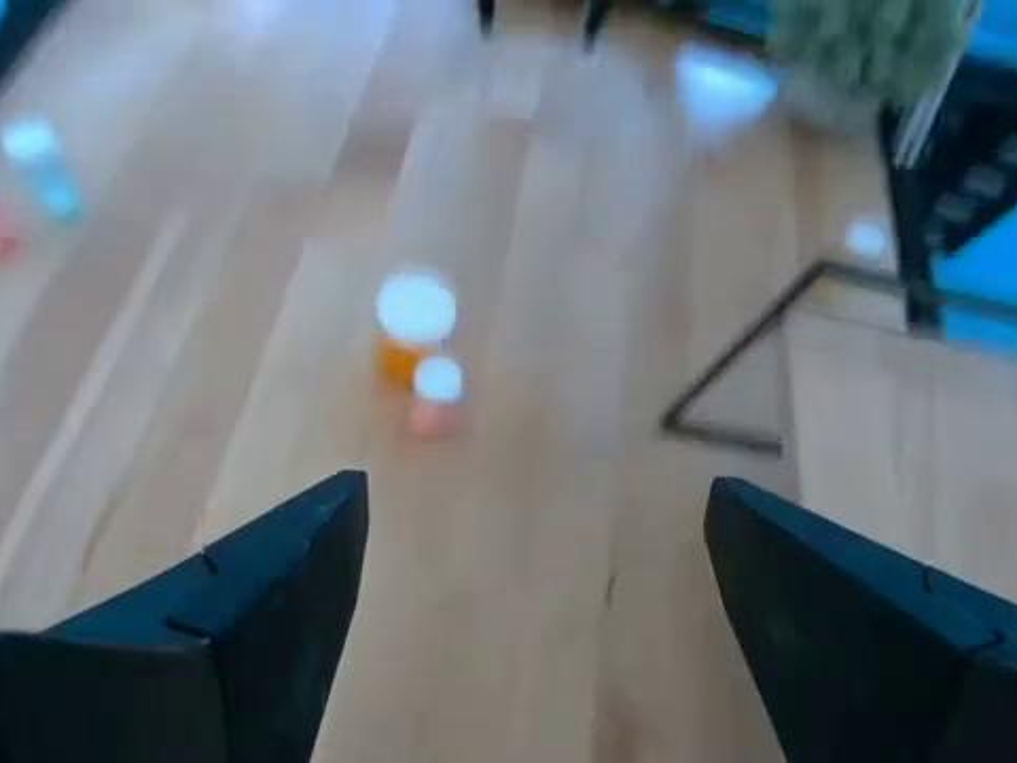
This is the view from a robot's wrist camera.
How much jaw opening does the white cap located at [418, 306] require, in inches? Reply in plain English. The physical width of the white cap located at [418, 306] comes out to 1.8in.
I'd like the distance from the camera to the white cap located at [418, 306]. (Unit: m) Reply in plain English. The distance between the lens and the white cap located at [418, 306] is 0.403m.
